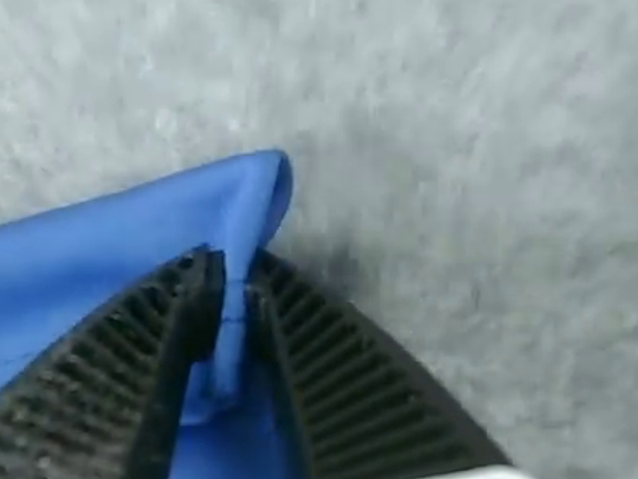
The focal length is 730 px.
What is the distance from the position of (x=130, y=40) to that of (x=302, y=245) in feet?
0.19

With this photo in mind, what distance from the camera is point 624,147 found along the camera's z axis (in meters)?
0.15

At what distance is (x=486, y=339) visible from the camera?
5.88 inches

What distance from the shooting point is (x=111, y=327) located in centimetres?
10.8

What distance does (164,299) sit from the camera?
0.389ft

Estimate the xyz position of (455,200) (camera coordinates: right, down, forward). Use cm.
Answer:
(2.8, -0.8, 14.9)

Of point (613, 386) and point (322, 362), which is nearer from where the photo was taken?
point (322, 362)

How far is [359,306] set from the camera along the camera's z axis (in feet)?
0.50

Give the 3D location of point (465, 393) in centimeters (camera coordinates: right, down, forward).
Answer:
(2.9, 3.0, 15.0)

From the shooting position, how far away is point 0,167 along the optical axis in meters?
0.16

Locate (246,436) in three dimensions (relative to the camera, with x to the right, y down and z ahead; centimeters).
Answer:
(-1.4, 3.7, 14.2)

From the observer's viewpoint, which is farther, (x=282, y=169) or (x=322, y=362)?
(x=282, y=169)

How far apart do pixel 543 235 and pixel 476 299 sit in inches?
0.72

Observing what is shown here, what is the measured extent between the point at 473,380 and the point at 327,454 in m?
0.06

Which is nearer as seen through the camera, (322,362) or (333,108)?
(322,362)

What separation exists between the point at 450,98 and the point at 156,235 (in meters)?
0.07

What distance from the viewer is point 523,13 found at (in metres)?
0.15

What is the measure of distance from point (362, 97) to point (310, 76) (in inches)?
0.46

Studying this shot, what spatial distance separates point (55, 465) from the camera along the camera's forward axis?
0.09 metres

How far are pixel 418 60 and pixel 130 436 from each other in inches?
3.76

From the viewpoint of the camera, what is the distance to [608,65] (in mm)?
146
